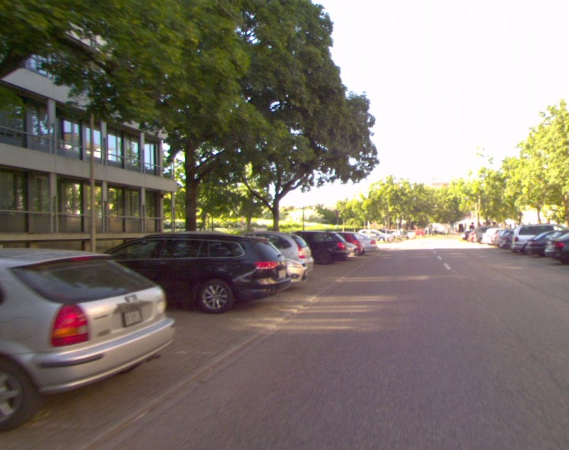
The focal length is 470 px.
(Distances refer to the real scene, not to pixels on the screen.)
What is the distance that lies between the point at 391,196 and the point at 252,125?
55250mm

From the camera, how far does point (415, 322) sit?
8061 mm

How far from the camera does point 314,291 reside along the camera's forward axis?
1322cm

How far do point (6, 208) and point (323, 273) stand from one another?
15.7m

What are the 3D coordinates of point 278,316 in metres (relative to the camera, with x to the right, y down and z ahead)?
(0.00, 1.82, 9.66)

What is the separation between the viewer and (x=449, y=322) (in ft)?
25.4

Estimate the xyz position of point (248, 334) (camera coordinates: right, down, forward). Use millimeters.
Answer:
(-469, 1796, 8141)

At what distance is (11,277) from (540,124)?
41405 millimetres

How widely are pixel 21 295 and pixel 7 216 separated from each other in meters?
23.4

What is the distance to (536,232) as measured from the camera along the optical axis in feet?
76.3

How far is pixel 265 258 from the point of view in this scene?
9.50 m

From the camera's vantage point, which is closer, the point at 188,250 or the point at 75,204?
the point at 188,250

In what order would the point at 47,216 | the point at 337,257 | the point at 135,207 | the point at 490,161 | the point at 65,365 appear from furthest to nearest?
1. the point at 490,161
2. the point at 135,207
3. the point at 47,216
4. the point at 337,257
5. the point at 65,365

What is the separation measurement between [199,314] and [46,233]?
1925cm

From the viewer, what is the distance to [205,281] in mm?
9184

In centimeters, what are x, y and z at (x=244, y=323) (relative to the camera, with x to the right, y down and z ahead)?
(-57, 178, 896)

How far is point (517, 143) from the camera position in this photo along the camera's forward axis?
47.2 meters

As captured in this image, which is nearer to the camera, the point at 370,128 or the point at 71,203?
the point at 370,128

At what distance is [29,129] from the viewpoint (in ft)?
88.1

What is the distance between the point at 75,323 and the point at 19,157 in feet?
74.0

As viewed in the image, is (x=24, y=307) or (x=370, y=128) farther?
(x=370, y=128)

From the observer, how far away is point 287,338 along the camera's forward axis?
7787 millimetres

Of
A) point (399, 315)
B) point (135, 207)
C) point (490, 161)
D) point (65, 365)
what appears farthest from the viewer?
point (490, 161)
